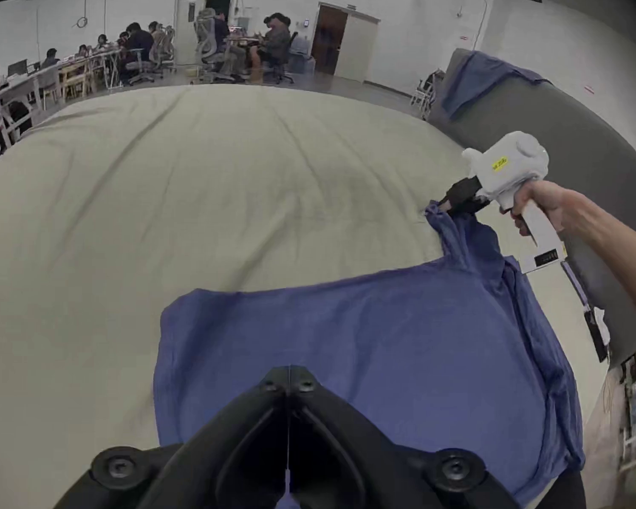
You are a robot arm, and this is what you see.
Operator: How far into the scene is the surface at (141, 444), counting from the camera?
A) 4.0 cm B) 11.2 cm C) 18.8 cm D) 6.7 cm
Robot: B
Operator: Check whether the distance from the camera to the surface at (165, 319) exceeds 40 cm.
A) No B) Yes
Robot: A
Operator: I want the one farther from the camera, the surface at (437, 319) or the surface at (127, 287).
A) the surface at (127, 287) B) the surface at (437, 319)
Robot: B
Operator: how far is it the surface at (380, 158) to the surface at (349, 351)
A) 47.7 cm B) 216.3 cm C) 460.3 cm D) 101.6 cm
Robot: A
